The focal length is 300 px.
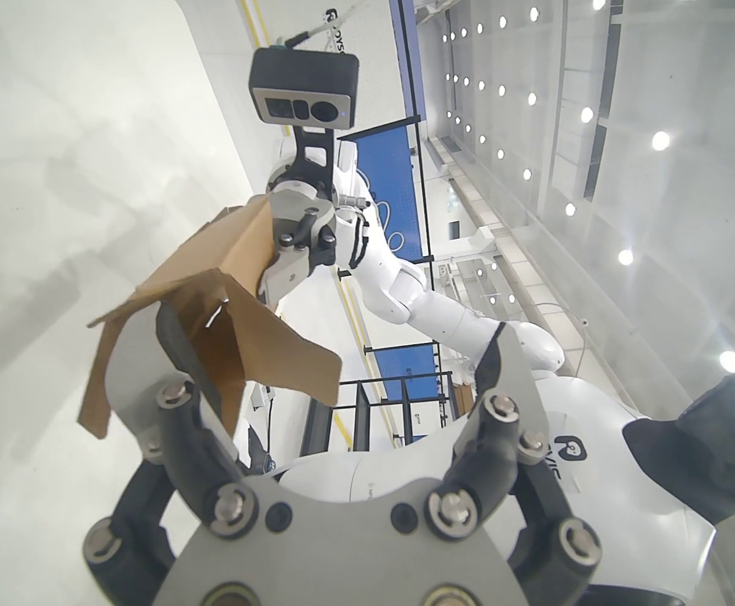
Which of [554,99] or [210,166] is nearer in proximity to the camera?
[210,166]

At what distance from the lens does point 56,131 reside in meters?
0.24

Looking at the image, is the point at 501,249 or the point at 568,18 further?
the point at 501,249

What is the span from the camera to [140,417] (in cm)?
6.9

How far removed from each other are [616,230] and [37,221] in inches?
206.15

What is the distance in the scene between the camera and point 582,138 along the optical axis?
13.605ft

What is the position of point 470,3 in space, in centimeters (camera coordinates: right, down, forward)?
(192.9, -556.0, 533.0)

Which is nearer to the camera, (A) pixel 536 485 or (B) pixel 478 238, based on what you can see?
(A) pixel 536 485

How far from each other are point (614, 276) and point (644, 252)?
576mm

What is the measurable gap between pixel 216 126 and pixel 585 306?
18.354ft

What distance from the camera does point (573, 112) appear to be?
4.16 meters

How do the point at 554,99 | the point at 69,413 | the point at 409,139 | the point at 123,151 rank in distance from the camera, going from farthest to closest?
1. the point at 554,99
2. the point at 409,139
3. the point at 123,151
4. the point at 69,413

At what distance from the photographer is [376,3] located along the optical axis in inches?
82.98

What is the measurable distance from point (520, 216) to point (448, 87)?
122.87 inches

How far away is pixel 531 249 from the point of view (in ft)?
18.54

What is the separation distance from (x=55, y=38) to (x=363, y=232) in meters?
0.36

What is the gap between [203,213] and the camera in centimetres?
45.1

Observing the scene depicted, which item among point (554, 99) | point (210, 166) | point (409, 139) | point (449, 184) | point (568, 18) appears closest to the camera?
point (210, 166)

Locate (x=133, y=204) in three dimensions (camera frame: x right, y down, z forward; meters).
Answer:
(-0.274, -0.117, 0.320)

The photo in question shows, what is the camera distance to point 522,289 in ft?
18.33

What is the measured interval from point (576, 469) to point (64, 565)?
0.50 metres

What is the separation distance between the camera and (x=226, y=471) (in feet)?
0.20

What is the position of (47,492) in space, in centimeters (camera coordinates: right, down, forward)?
(-25.4, 15.1, 19.0)
